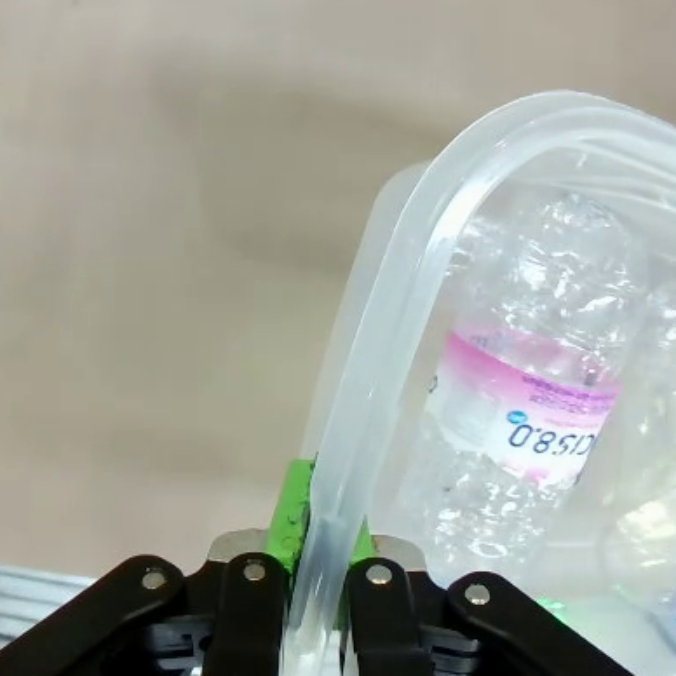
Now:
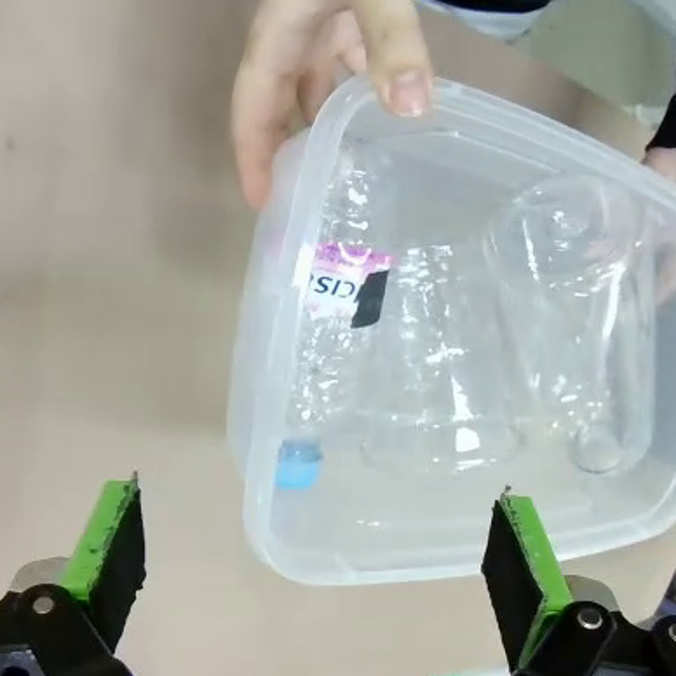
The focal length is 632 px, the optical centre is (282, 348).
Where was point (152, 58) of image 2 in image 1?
out of view
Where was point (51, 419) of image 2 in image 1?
[116, 156]
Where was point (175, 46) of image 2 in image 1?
out of view
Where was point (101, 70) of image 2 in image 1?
out of view
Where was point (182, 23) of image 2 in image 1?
out of view
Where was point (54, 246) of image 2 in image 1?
out of view
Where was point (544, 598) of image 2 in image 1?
on the gripper
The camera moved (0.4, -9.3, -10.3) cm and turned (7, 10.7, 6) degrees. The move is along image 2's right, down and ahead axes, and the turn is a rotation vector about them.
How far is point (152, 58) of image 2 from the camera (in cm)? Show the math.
Same point in image 1: out of view, so can't triangulate
Depth by eye ~ 35.8 cm
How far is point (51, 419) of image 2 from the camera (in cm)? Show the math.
Same point in image 1: (116, 156)
Lens distortion: too large to triangulate
Depth by eye ~ 38.6 cm
